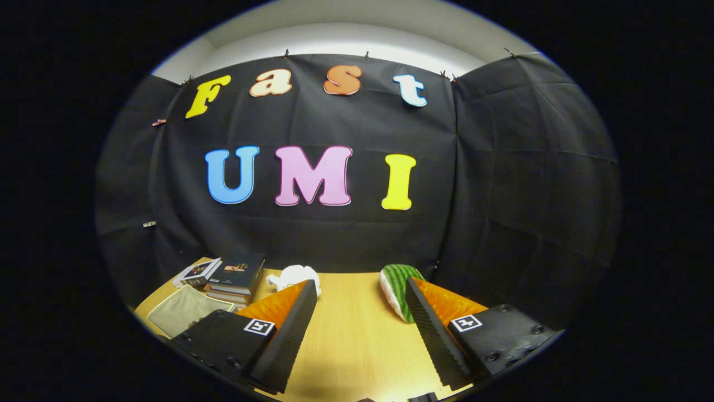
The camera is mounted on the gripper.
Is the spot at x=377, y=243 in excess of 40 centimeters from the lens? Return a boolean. true
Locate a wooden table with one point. x=352, y=335
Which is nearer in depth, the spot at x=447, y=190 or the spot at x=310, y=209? The nearer one is the spot at x=310, y=209.
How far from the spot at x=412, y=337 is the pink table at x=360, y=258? I can't spot any pink table.
